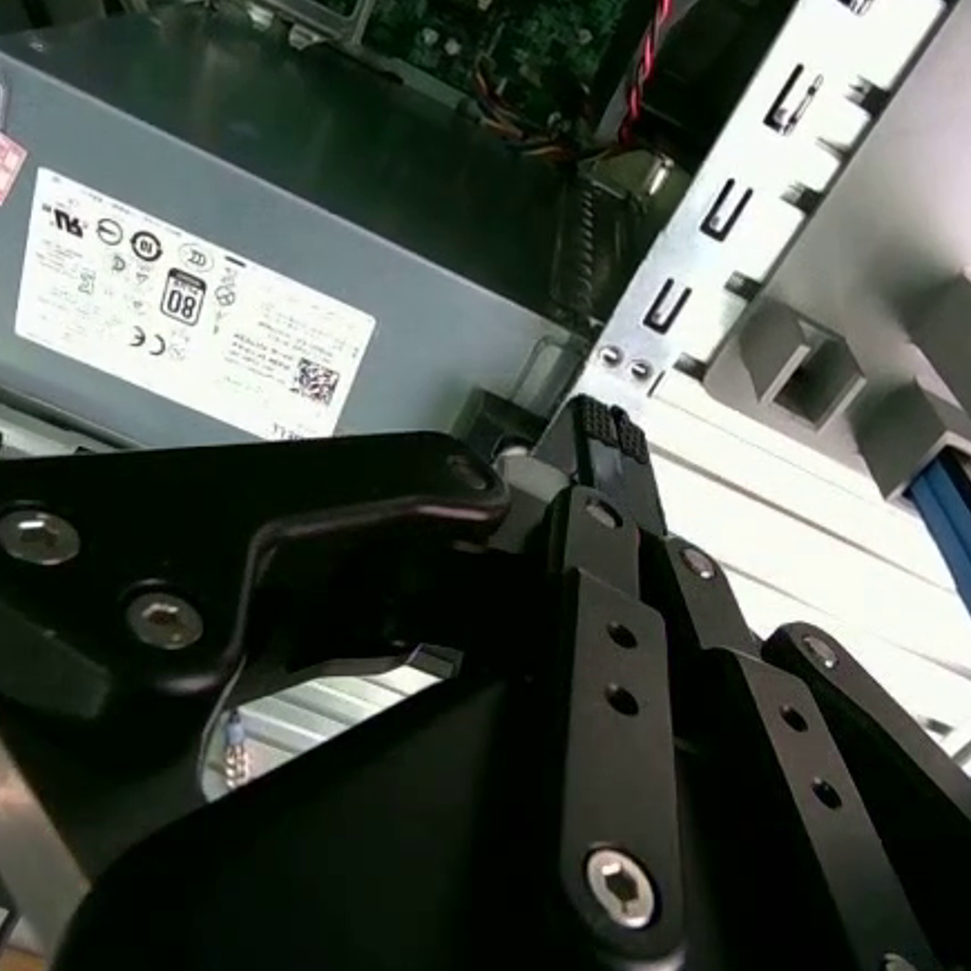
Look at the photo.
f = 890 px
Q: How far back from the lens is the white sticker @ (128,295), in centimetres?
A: 20.2 cm
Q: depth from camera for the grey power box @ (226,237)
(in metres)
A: 0.193 m
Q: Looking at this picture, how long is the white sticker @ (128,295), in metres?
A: 0.077 m
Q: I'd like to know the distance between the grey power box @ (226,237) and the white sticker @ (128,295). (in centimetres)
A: 2.9 cm
